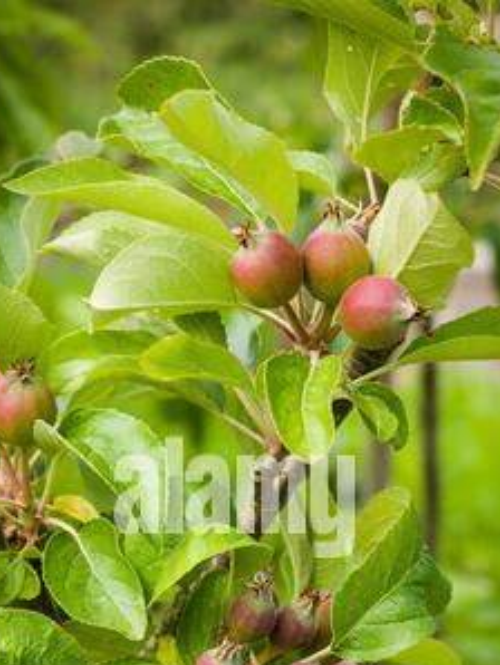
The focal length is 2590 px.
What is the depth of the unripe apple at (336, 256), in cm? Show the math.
Edge pixels: (306, 287), (361, 235)
Physical span ≈ 2.3 cm
Span in pixels = √((361 - 306)² + (287 - 235)²) = 76 px
Depth = focal length × physical span / span in pixels = 2590 × 2.3 / 76 = 78.4 cm
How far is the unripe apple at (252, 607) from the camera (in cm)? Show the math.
Edge pixels: (270, 575), (236, 642)
Physical span ≈ 2.3 cm
Span in pixels = √((270 - 236)² + (642 - 575)²) = 75 px
Depth = focal length × physical span / span in pixels = 2590 × 2.3 / 75 = 79.4 cm
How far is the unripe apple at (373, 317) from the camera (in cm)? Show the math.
Edge pixels: (338, 313), (417, 313)
Physical span ≈ 2.4 cm
Span in pixels = 417 - 338 = 79 px
Depth = focal length × physical span / span in pixels = 2590 × 2.4 / 79 = 78.7 cm
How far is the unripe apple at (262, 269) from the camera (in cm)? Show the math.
Edge pixels: (266, 229), (266, 309)
Physical span ≈ 2.5 cm
Span in pixels = 309 - 229 = 80 px
Depth = focal length × physical span / span in pixels = 2590 × 2.5 / 80 = 80.9 cm
